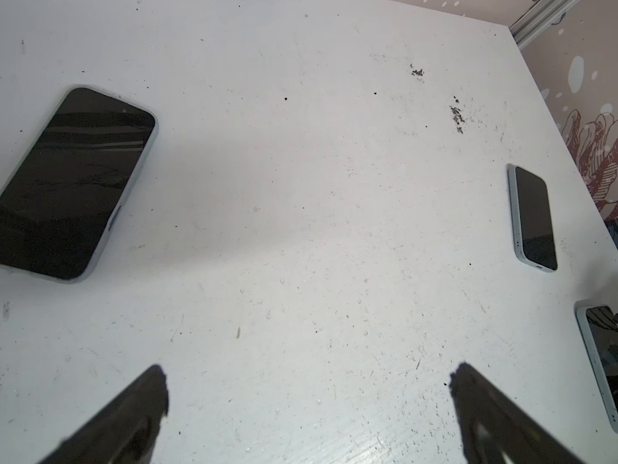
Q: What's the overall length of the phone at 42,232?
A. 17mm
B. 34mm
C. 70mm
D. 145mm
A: D
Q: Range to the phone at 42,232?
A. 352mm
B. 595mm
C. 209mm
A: C
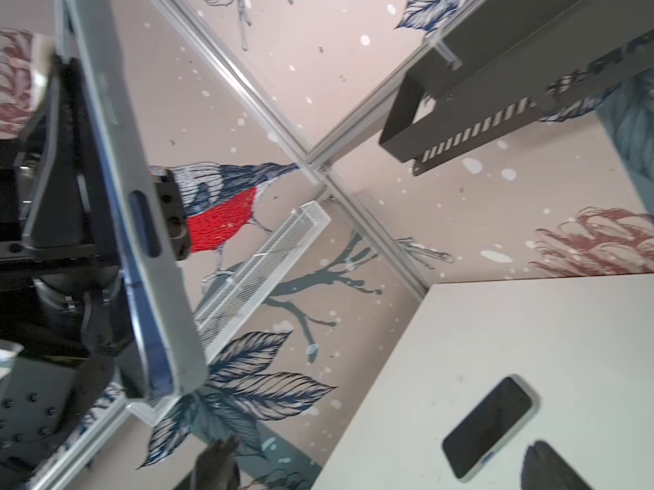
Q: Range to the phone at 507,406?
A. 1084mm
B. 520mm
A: B
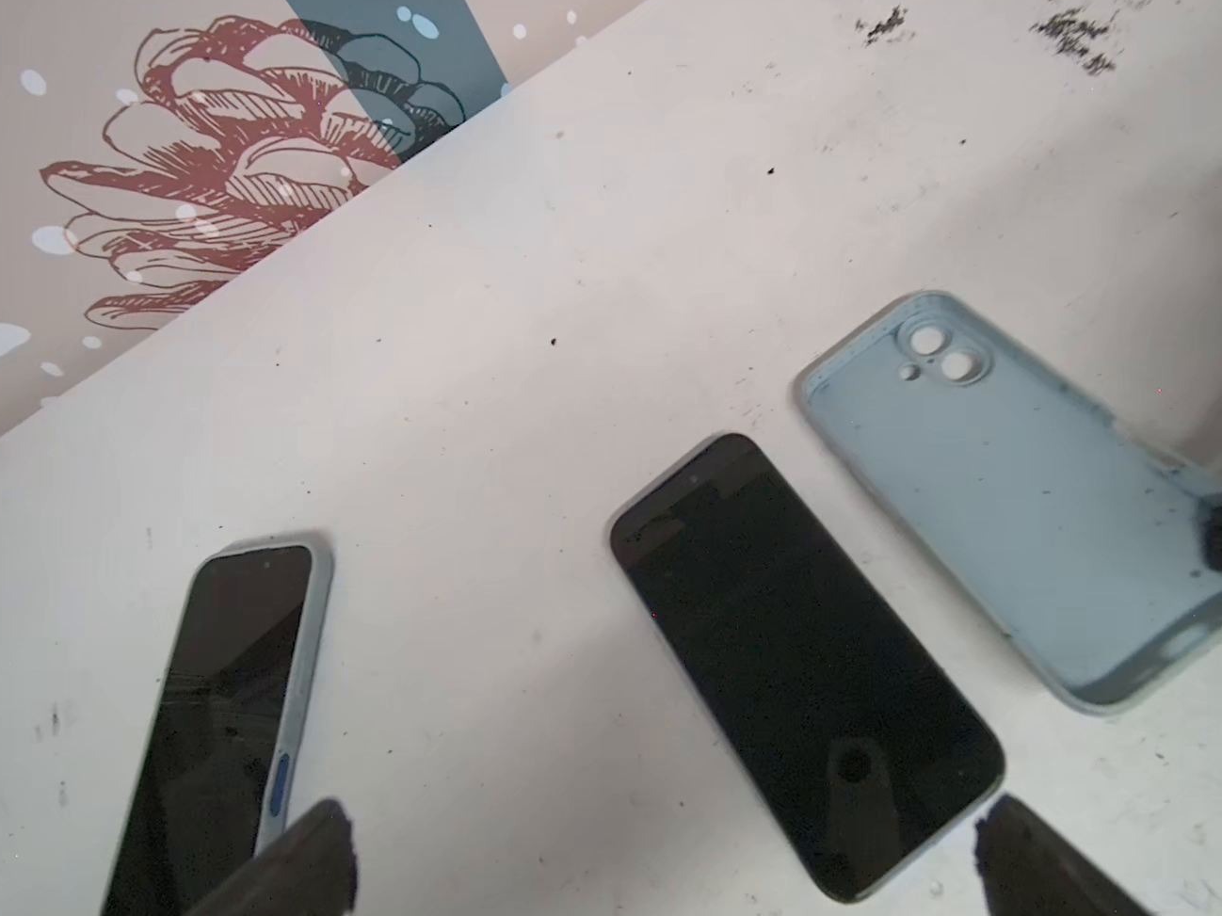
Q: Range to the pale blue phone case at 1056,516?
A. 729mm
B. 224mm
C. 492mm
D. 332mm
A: B
